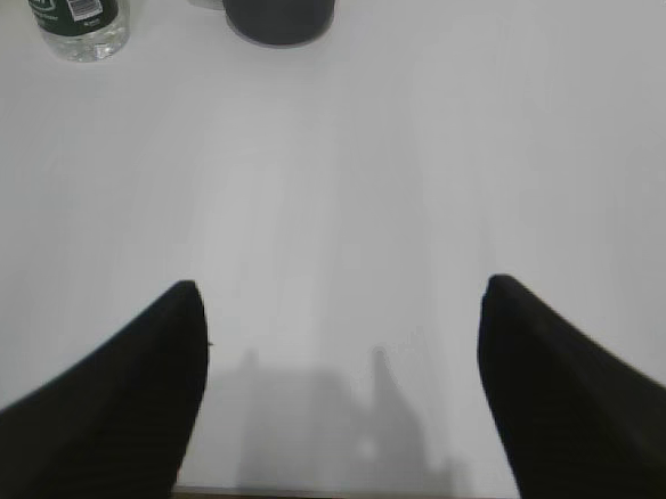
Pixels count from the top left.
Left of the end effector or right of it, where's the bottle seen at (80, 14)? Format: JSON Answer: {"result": "left"}
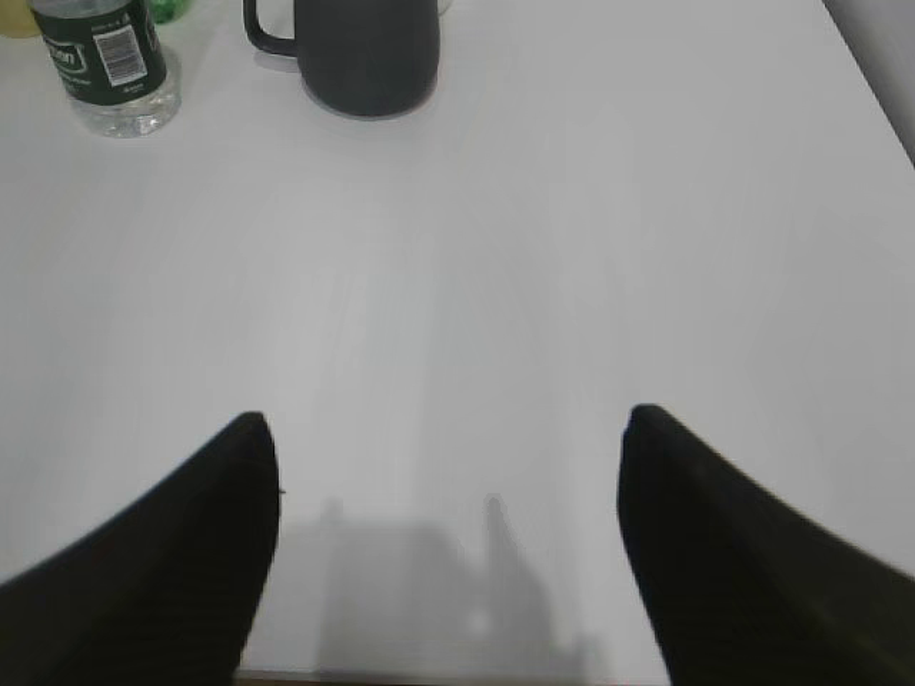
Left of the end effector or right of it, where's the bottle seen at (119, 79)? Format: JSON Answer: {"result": "left"}
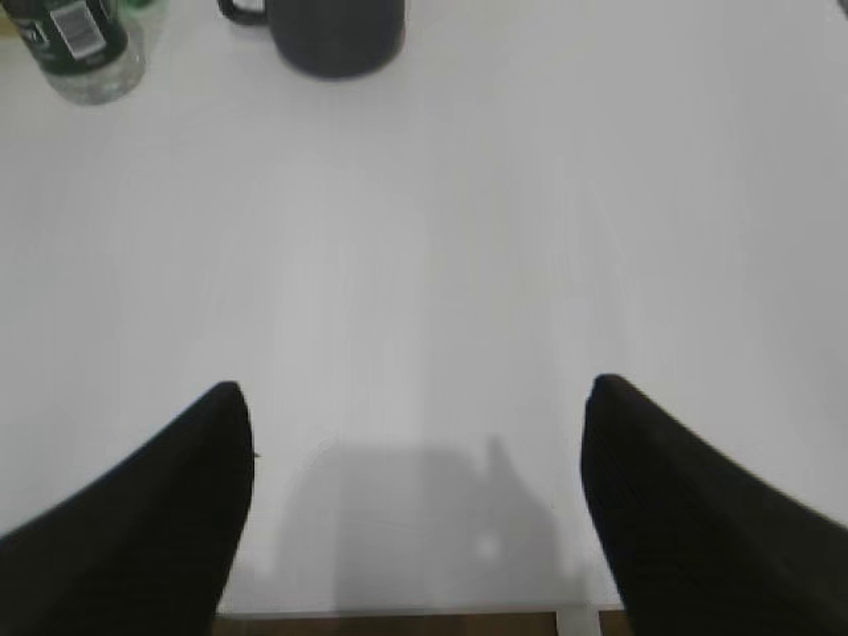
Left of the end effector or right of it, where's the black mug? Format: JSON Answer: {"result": "left"}
